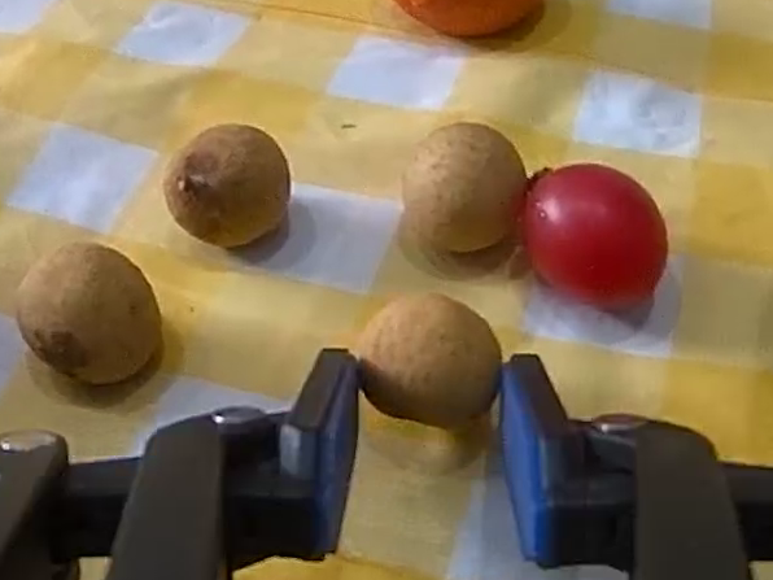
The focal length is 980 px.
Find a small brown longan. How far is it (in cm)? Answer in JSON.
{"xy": [429, 360], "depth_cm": 13.9}
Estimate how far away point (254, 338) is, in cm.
18.7
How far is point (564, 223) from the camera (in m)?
0.18
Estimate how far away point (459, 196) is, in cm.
19.2
